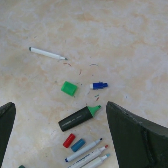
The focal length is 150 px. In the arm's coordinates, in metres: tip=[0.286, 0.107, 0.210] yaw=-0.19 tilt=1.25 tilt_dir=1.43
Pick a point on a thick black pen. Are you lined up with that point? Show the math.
Thick black pen: pixel (79, 118)
Where the gripper would land, going straight down: (74, 127)
Error right in the image ≈ 0.011 m
Error up in the image ≈ 0.016 m
Image right, in the arm's axes = (cos(yaw), sin(yaw)) = (cos(-0.19), sin(-0.19)) = (0.982, -0.189)
Image up, in the arm's axes = (-sin(yaw), cos(yaw)) = (0.189, 0.982)
Move = error right · image right + error up · image up = 0.011 · (0.982, -0.189) + 0.016 · (0.189, 0.982) = (0.014, 0.014) m
Target = tip + move = (0.286, 0.107) + (0.014, 0.014) = (0.300, 0.121) m
Length of the move = √(0.014² + 0.014²) = 0.01980 m
Lined up (within 0.02 m)? 0.01980 < 0.02, so yes
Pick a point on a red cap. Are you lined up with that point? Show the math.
Red cap: pixel (69, 140)
Where the gripper would land, going straight down: (74, 127)
Error right in the image ≈ -0.012 m
Error up in the image ≈ -0.027 m
Image right, in the arm's axes = (cos(yaw), sin(yaw)) = (cos(-0.19), sin(-0.19)) = (0.982, -0.189)
Image up, in the arm's axes = (-sin(yaw), cos(yaw)) = (0.189, 0.982)
Move = error right · image right + error up · image up = -0.012 · (0.982, -0.189) + (-0.027) · (0.189, 0.982) = (-0.017, -0.024) m
Target = tip + move = (0.286, 0.107) + (-0.017, -0.024) = (0.269, 0.083) m
Length of the move = √((-0.017)² + (-0.024)²) = 0.029 m
Lined up (within 0.02 m)? 0.029 ≥ 0.02, so no
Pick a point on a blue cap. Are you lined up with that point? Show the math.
Blue cap: pixel (77, 145)
Where the gripper would land, going straight down: (74, 127)
Error right in the image ≈ 0.006 m
Error up in the image ≈ -0.036 m
Image right, in the arm's axes = (cos(yaw), sin(yaw)) = (cos(-0.19), sin(-0.19)) = (0.982, -0.189)
Image up, in the arm's axes = (-sin(yaw), cos(yaw)) = (0.189, 0.982)
Move = error right · image right + error up · image up = 0.006 · (0.982, -0.189) + (-0.036) · (0.189, 0.982) = (-0.001, -0.036) m
Target = tip + move = (0.286, 0.107) + (-0.001, -0.036) = (0.285, 0.071) m
Length of the move = √((-0.001)² + (-0.036)²) = 0.036 m
Lined up (within 0.02 m)? 0.036 ≥ 0.02, so no
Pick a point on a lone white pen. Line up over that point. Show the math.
Lone white pen: pixel (47, 53)
Where the gripper would land, going straight down: (74, 127)
Error right in the image ≈ -0.067 m
Error up in the image ≈ 0.189 m
Image right, in the arm's axes = (cos(yaw), sin(yaw)) = (cos(-0.19), sin(-0.19)) = (0.982, -0.189)
Image up, in the arm's axes = (-sin(yaw), cos(yaw)) = (0.189, 0.982)
Move = error right · image right + error up · image up = -0.067 · (0.982, -0.189) + 0.189 · (0.189, 0.982) = (-0.030, 0.198) m
Target = tip + move = (0.286, 0.107) + (-0.030, 0.198) = (0.256, 0.305) m
Length of the move = √((-0.030)² + 0.198²) = 0.200 m
Lined up before the move (within 0.02 m)? 0.200 ≥ 0.02, so no
